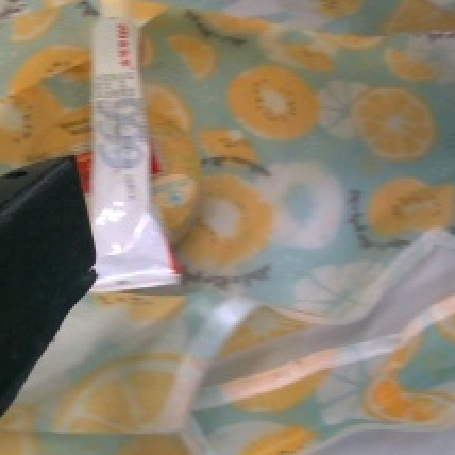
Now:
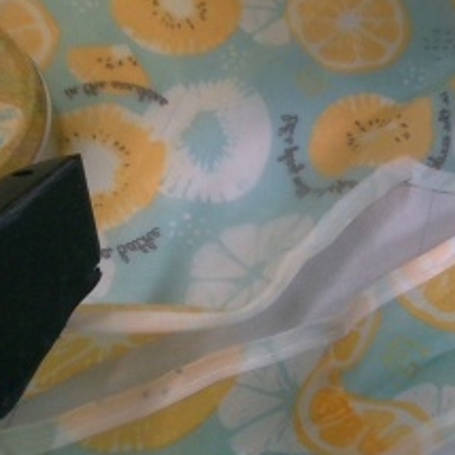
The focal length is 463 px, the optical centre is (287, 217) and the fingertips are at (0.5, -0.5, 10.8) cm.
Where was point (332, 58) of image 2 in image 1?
[383, 150]
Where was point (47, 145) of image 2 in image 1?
[200, 203]
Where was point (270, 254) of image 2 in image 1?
[353, 286]
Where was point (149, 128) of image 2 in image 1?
[259, 193]
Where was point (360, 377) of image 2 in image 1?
[408, 375]
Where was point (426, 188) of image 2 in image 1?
[449, 248]
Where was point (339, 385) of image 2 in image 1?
[394, 380]
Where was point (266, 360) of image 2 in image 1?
[353, 359]
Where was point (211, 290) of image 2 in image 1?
[311, 307]
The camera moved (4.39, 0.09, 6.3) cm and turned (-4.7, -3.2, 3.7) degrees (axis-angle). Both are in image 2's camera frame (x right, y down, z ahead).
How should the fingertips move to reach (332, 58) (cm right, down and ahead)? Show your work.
In image 1: (383, 150)
Lens distortion: small
Without the rotation = (383, 150) rotated by (4.7, 3.2, -3.7) degrees = (406, 102)
Shift in x = 406 − 332 = 74 px
Pixels from centre = 406 − 287 = 119 px
Depth = (focal length × move right − pixels from centre × move ahead) / shift = (463 × 4.39 − 119 × 6.3) / 74 = (2032.57 − 749.7) / 74 = 1282.87 / 74 = 17.3 cm
Right of the camera = (x − centre x) × depth / focal length = (332 − 287) × 17.3 / 463 = 1.7 cm
Down from the camera = (y − centre y) × depth / focal length = (58 − 217) × 17.3 / 463 = -5.9 cm
Offset = (right, down, depth) − fingertips = (1.7, -5.9, 17.3) − (0.5, -0.5, 10.8) = (1.2, -5.4, 6.5) cm
Between the fingers? no
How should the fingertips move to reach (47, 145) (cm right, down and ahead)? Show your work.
In image 1: (200, 203)
Lens distortion: small
Without the rotation = (200, 203) rotated by (4.7, 3.2, -3.7) degrees = (224, 170)
Shift in x = 224 − 47 = 177 px
Pixels from centre = 224 − 287 = -63 px
Depth = (focal length × move right − pixels from centre × move ahead) / shift = (463 × 4.39 − (-63) × 6.3) / 177 = (2032.57 − (-396.9)) / 177 = 2429.47 / 177 = 13.7 cm
Right of the camera = (x − centre x) × depth / focal length = (47 − 287) × 13.7 / 463 = -7.1 cm
Down from the camera = (y − centre y) × depth / focal length = (145 − 217) × 13.7 / 463 = -2.1 cm
Offset = (right, down, depth) − fingertips = (-7.1, -2.1, 13.7) − (0.5, -0.5, 10.8) = (-7.6, -1.6, 2.9) cm
Between the fingers? no
